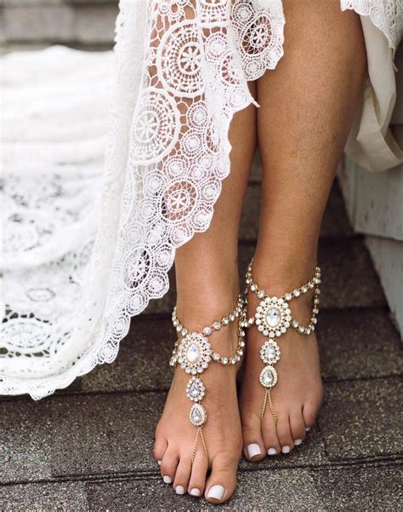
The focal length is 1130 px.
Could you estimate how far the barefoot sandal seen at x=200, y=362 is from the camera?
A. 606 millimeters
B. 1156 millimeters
B
